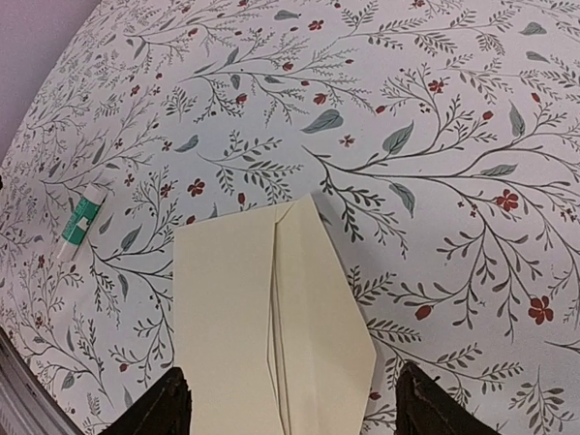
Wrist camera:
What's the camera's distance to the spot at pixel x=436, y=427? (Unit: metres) 0.066m
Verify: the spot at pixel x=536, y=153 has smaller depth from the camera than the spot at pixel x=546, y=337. No
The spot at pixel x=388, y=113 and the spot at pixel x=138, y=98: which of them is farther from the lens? The spot at pixel x=138, y=98
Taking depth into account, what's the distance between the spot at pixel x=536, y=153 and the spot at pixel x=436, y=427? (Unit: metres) 0.211m
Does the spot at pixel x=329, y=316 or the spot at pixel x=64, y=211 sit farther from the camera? The spot at pixel x=64, y=211
